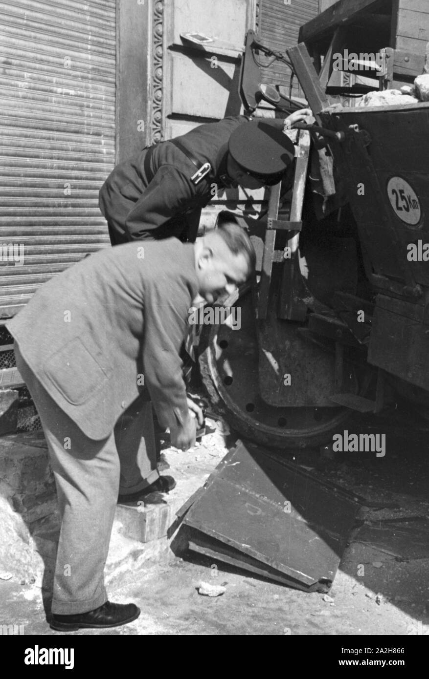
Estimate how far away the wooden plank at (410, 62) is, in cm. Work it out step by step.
Opposite edges: (393, 64), (424, 64)
Real size ≈ 18.3 cm
Size in the image = 424 − 393 = 31 px
Focal length ≈ 700 px
Distance = focal length × real size / size in the image = 700 × 18.3 / 31 = 413.2 cm
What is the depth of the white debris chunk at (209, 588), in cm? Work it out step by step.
Opposite edges: (195, 587), (225, 593)
Real size ≈ 13.8 cm
Size in the image = √((225 − 195)² + (593 − 587)²) = 31 px
Distance = focal length × real size / size in the image = 700 × 13.8 / 31 = 311.6 cm
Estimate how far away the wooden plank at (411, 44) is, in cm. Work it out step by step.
Opposite edges: (396, 43), (426, 47)
Real size ≈ 17.8 cm
Size in the image = √((426 − 396)² + (47 − 43)²) = 30 px
Distance = focal length × real size / size in the image = 700 × 17.8 / 30 = 415.3 cm
